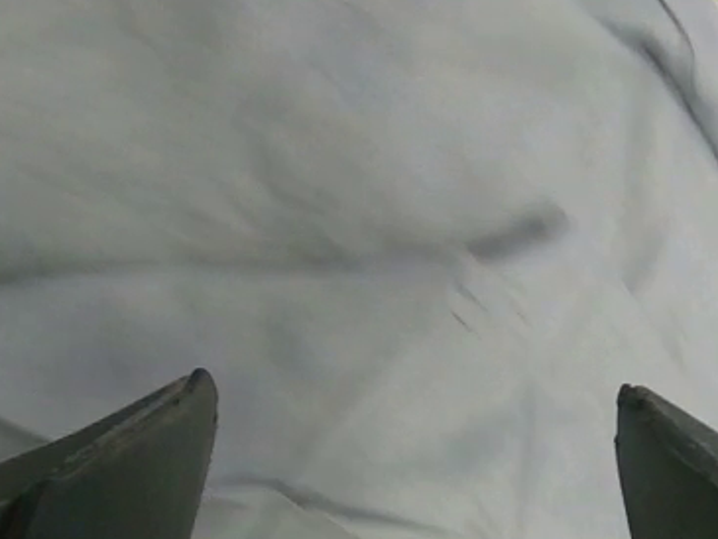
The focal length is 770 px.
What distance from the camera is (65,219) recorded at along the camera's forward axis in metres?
0.234

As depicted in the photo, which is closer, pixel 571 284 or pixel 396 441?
pixel 396 441

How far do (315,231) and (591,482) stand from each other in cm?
20.8

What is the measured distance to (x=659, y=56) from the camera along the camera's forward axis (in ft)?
1.185

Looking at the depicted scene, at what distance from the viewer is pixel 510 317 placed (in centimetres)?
33.6

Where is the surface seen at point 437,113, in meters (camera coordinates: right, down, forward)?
(0.031, -0.060, 0.300)

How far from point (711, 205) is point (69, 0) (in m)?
0.325

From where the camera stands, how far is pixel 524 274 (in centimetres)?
33.6

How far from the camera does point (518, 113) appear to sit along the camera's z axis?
321 mm

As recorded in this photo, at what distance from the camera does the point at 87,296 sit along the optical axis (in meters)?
0.240

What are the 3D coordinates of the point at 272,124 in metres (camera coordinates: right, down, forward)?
(-0.028, -0.048, 0.265)

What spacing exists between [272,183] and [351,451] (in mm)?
109

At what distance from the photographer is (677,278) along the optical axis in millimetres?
396

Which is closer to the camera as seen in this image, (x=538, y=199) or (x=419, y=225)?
(x=419, y=225)

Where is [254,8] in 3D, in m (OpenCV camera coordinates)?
(-0.033, -0.084, 0.256)

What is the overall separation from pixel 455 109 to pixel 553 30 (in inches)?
2.44

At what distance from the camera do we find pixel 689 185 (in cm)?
38.9

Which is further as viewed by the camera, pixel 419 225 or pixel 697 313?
pixel 697 313

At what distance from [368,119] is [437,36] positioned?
4.4 cm

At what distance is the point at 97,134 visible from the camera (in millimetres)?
237

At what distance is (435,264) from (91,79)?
14.2 centimetres

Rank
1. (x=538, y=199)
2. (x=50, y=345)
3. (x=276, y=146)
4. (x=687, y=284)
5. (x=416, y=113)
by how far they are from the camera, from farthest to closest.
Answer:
(x=687, y=284), (x=538, y=199), (x=416, y=113), (x=276, y=146), (x=50, y=345)

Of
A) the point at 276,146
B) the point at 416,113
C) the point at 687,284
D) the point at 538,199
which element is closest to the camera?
the point at 276,146
